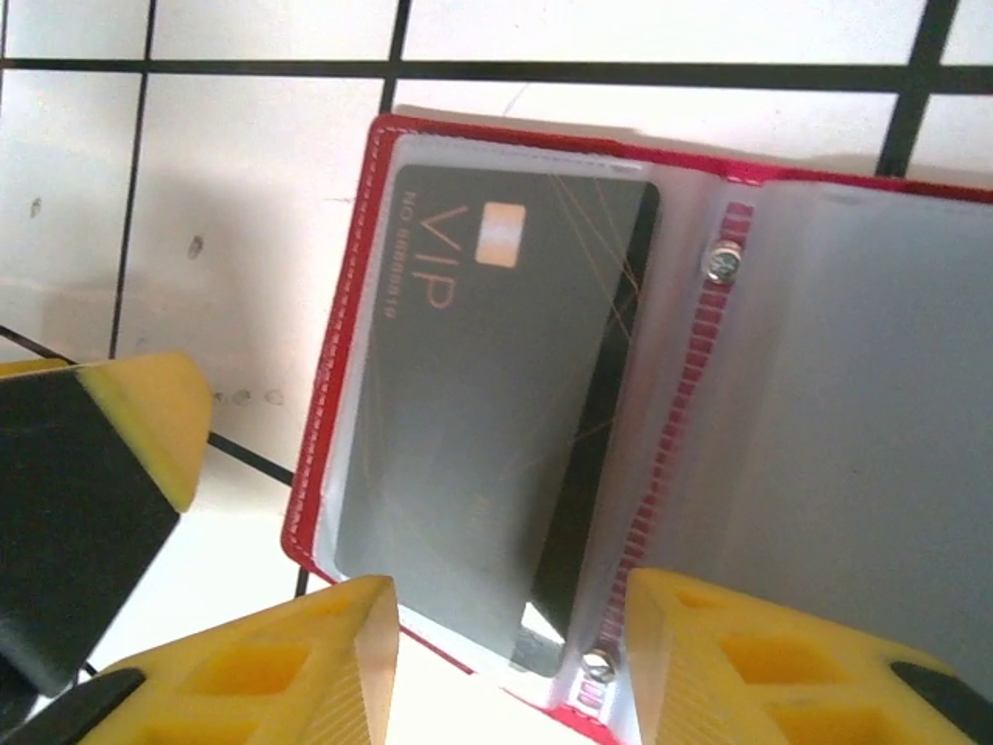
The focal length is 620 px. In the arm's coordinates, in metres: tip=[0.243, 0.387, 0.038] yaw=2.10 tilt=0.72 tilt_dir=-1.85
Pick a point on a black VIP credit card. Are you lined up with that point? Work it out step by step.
Black VIP credit card: at (512, 272)
Where the gripper would land if lowered straight down: (538, 589)
Error right in the image ≈ -0.001 m
Error up in the image ≈ 0.052 m
Image right, in the arm's axes = (cos(yaw), sin(yaw)) = (cos(2.10), sin(2.10)) = (-0.505, 0.863)
Image up, in the arm's axes = (-sin(yaw), cos(yaw)) = (-0.863, -0.505)
Move = error right × image right + error up × image up = -0.001 × (-0.505, 0.863) + 0.052 × (-0.863, -0.505) = (-0.044, -0.027) m
Goal = tip + move = (0.243, 0.387) + (-0.044, -0.027) = (0.199, 0.360) m
Length of the move = √((-0.044)² + (-0.027)²) = 0.052 m
Lined up (within 0.02 m)? 0.052 ≥ 0.02, so no
